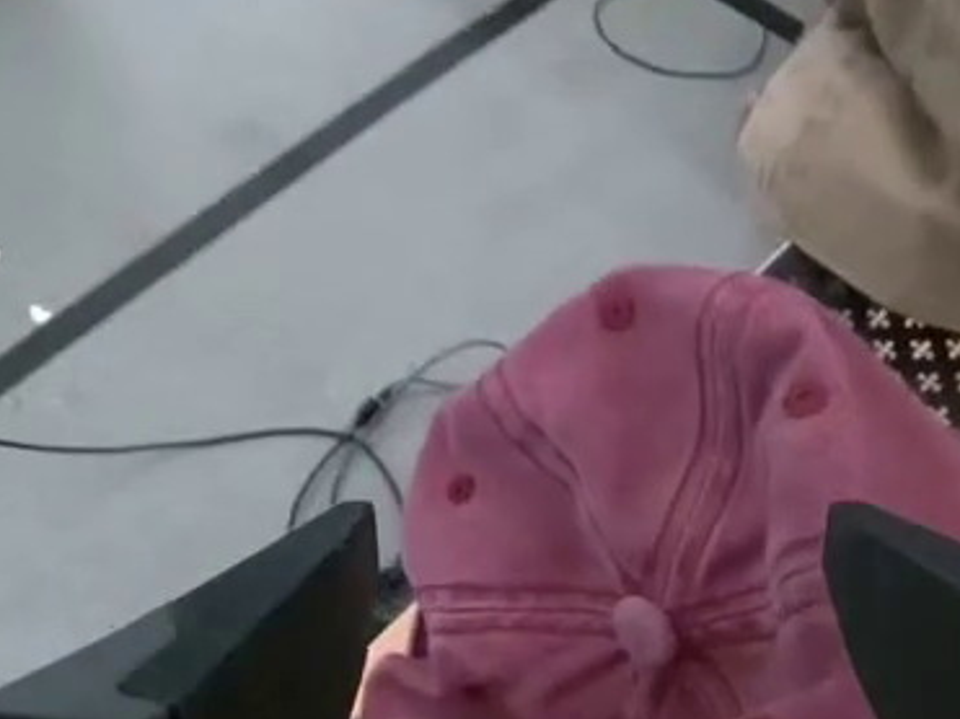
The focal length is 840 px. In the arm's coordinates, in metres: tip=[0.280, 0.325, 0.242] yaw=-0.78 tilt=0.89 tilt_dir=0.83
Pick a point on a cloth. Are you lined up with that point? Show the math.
Cloth: pixel (622, 712)
Going straight down, the gripper lands at: (601, 703)
Error right in the image ≈ 0.005 m
Error up in the image ≈ -0.002 m
Image right, in the arm's axes = (cos(yaw), sin(yaw)) = (cos(-0.78), sin(-0.78)) = (0.711, -0.703)
Image up, in the arm's axes = (-sin(yaw), cos(yaw)) = (0.703, 0.711)
Move = error right × image right + error up × image up = 0.005 × (0.711, -0.703) + (-0.002) × (0.703, 0.711) = (0.002, -0.005) m
Target = tip + move = (0.280, 0.325) + (0.002, -0.005) = (0.282, 0.320) m
Distance to move = √(0.002² + (-0.005)²) = 0.005 m
Lined up (within 0.02 m)? 0.005 < 0.02, so yes
